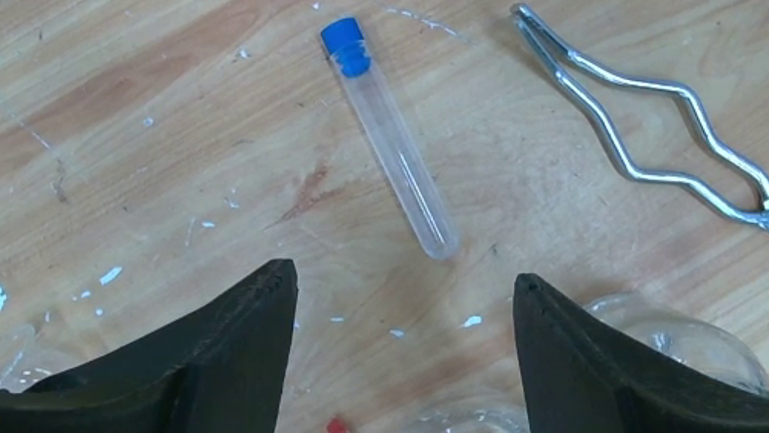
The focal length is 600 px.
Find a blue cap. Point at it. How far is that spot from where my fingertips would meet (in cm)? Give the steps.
Where the fingertips would meet: pixel (402, 282), depth: about 14.9 cm
Blue cap: pixel (343, 37), depth: about 19.3 cm
Forward = object depth - fingertip depth = 19.3 - 14.9 = 4.4 cm
Right of the fingertips: about -1.9 cm
Down from the fingertips: about -7.3 cm
Straight-line distance = sqrt(forward^2 + right^2 + down^2) = sqrt(4.4^2 + (-1.9)^2 + (-7.3)^2) = 8.7 cm
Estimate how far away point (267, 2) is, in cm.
20.2
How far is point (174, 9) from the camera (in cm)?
20.2
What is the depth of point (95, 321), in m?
0.205
